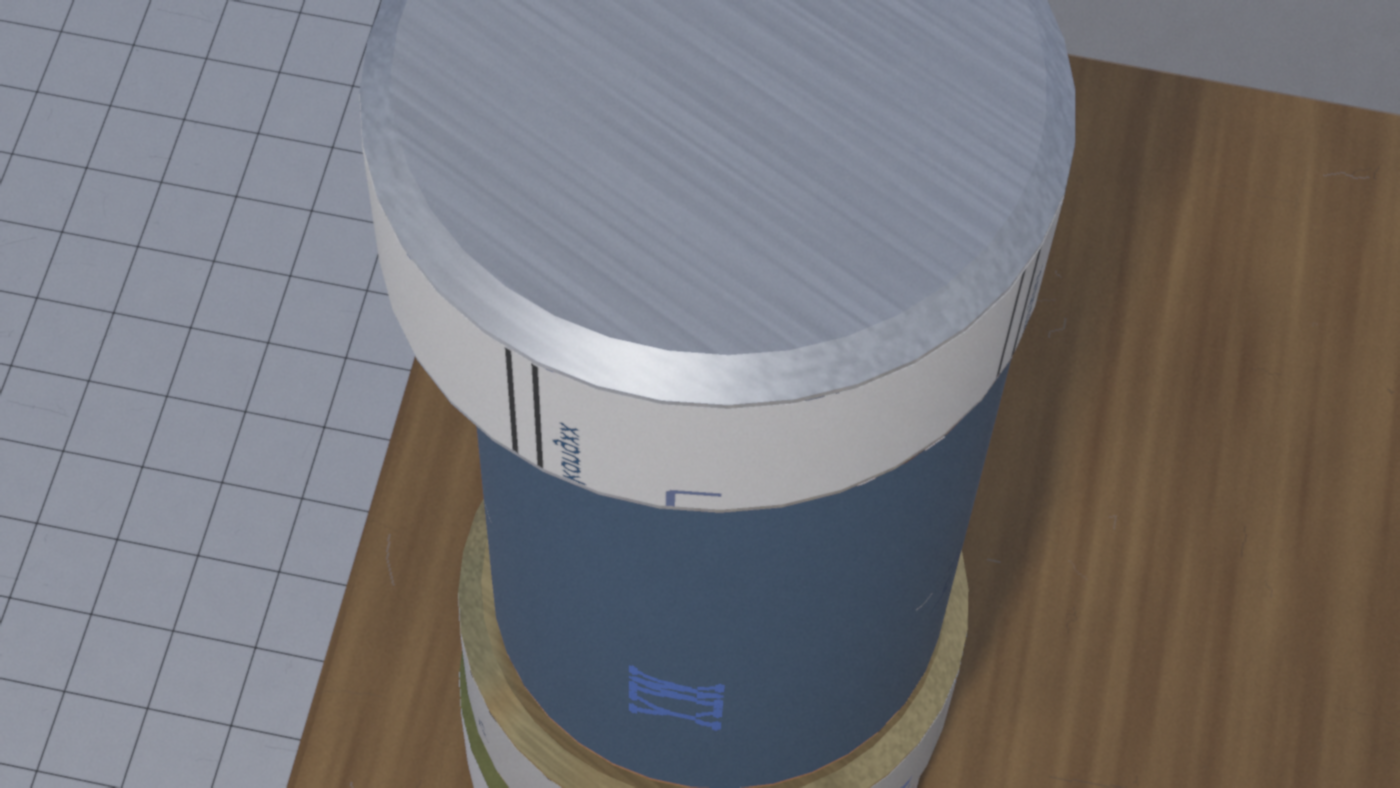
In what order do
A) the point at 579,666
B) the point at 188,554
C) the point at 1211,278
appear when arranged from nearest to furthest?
the point at 579,666 < the point at 1211,278 < the point at 188,554

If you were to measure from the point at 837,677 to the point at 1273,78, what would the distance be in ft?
1.587

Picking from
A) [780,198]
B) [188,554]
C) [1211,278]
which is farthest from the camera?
[188,554]

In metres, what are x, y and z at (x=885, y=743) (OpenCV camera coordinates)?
(0.030, 0.056, 0.430)

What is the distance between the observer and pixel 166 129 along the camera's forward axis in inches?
55.10

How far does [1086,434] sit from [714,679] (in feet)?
0.578

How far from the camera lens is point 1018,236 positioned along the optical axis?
0.306m

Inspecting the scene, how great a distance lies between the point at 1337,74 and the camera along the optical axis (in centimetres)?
81.7

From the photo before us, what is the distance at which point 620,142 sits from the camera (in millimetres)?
309

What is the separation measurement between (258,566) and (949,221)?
39.73 inches

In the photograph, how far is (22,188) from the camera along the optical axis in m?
1.379

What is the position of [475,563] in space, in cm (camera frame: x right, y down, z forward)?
(-3.7, 2.8, 44.4)

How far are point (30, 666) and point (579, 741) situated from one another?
34.80 inches

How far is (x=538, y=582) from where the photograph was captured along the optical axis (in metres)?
0.381

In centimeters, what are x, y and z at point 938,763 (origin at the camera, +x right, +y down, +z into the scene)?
(4.5, 6.9, 50.2)

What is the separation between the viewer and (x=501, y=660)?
434mm

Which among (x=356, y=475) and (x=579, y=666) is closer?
(x=579, y=666)

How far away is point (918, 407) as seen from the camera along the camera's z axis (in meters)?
0.313

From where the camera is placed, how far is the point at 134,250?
1.363 meters

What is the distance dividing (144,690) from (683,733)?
89.0 centimetres

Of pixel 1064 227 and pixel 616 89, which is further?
pixel 1064 227

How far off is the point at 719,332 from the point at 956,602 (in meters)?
0.157

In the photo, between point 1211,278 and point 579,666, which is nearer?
point 579,666
